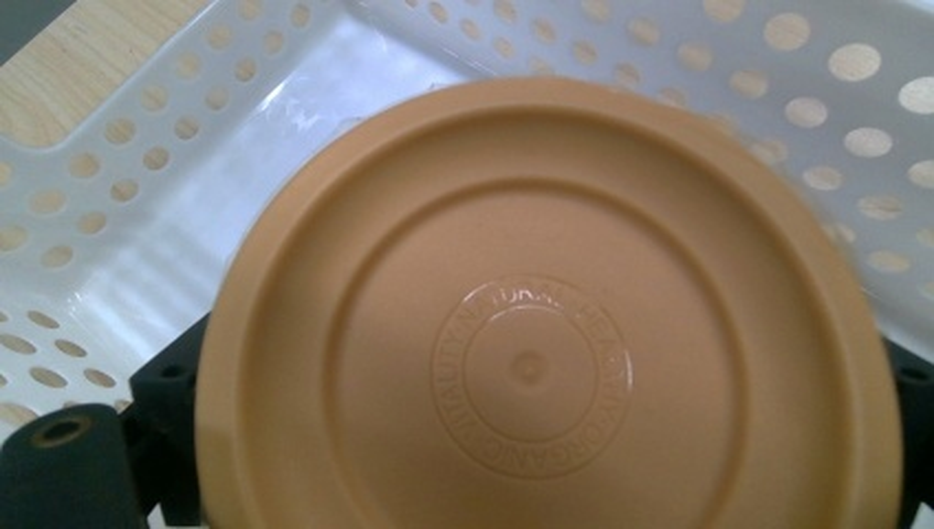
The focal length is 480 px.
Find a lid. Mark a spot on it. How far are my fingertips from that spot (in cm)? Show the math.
Where the fingertips would meet: pixel (504, 292), depth ≈ 11.2 cm
Lid: pixel (542, 336), depth ≈ 7.3 cm
Forward = object depth - fingertip depth = 7.3 - 11.2 = -3.9 cm
Right of the fingertips ≈ 0.3 cm
Down from the fingertips ≈ 0.4 cm
Straight-line distance = √(forward² + right² + down²) = √((-3.9)² + 0.3² + 0.4²) = 3.9 cm
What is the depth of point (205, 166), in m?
0.17
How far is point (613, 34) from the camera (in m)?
0.13
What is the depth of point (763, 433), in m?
0.07
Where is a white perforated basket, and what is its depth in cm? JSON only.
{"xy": [131, 203], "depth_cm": 15.8}
